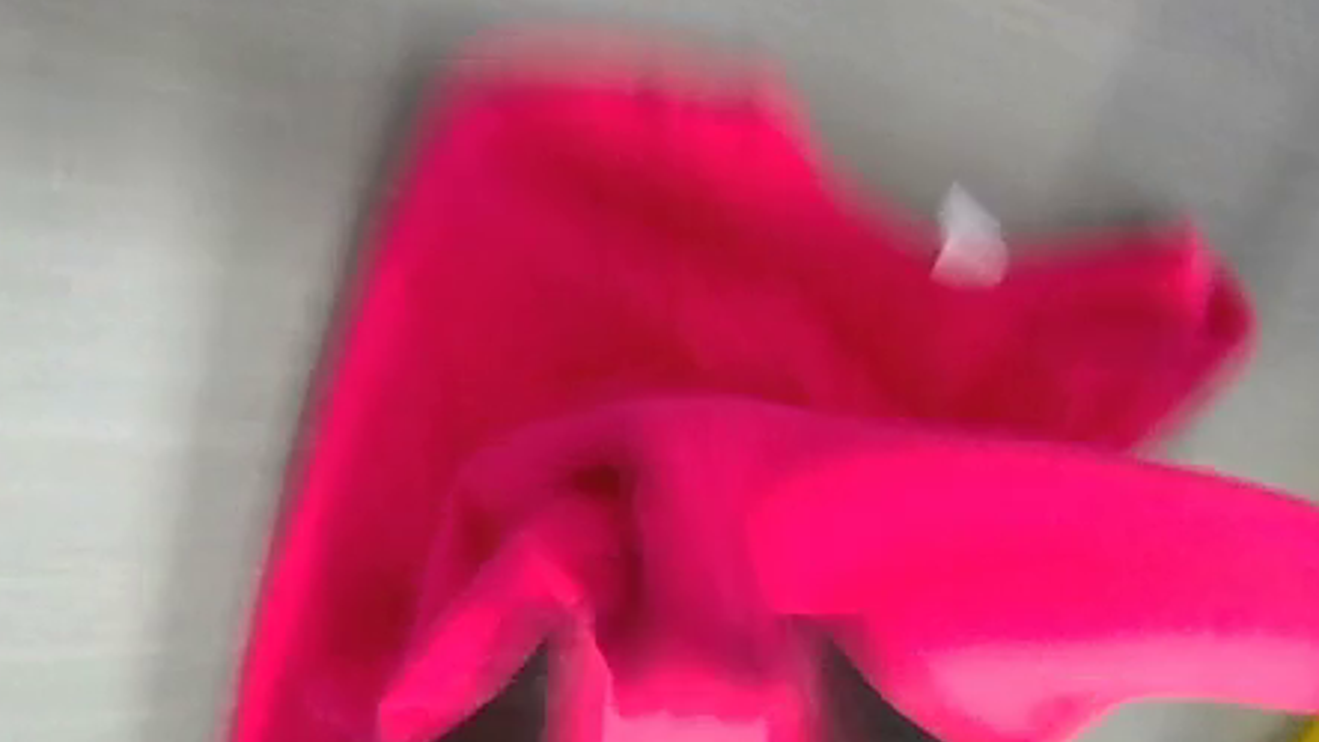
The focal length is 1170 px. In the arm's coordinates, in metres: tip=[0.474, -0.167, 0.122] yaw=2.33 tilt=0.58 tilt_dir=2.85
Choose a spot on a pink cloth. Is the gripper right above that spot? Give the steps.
Pink cloth: at (552, 391)
Where the gripper would land: (440, 316)
Gap right in the image ≈ 0.019 m
Gap up in the image ≈ -0.019 m
Image right, in the arm's axes = (cos(yaw), sin(yaw)) = (cos(2.33), sin(2.33)) = (-0.688, 0.725)
Image up, in the arm's axes = (-sin(yaw), cos(yaw)) = (-0.725, -0.688)
Move = gap right × image right + gap up × image up = 0.019 × (-0.688, 0.725) + (-0.019) × (-0.725, -0.688) = (0.001, 0.027) m
Goal = tip + move = (0.474, -0.167) + (0.001, 0.027) = (0.475, -0.140) m
Length of the move = √(0.001² + 0.027²) = 0.027 m
Lined up (within 0.02 m)? 0.027 ≥ 0.02, so no
